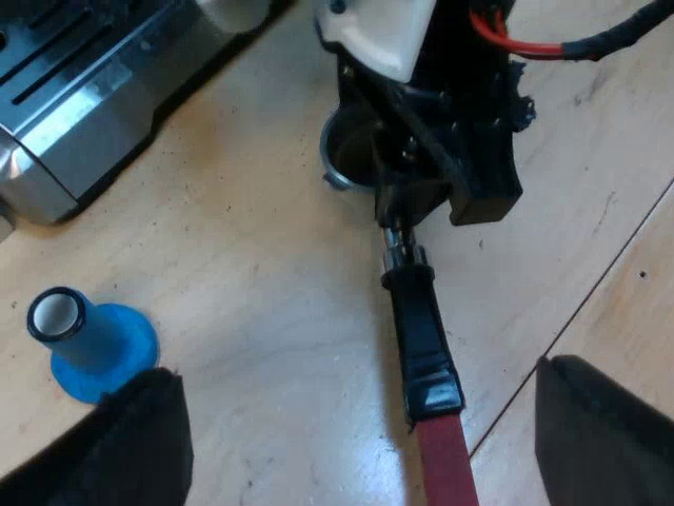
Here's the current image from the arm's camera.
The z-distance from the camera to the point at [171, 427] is 109 millimetres.
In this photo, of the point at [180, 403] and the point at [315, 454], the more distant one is the point at [315, 454].
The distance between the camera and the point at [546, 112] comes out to 388 millimetres.
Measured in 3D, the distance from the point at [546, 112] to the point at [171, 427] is 339 millimetres.
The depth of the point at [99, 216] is 355 millimetres.
